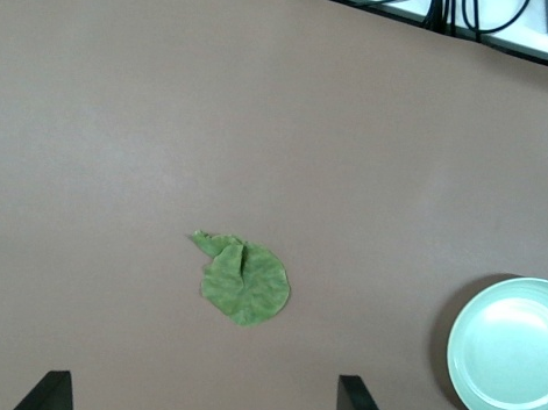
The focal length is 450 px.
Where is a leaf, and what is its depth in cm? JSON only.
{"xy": [244, 282], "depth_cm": 59.5}
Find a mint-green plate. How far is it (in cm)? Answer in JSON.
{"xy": [526, 338], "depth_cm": 57.7}
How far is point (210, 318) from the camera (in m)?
0.601
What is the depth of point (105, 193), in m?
0.608
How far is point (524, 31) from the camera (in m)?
0.594
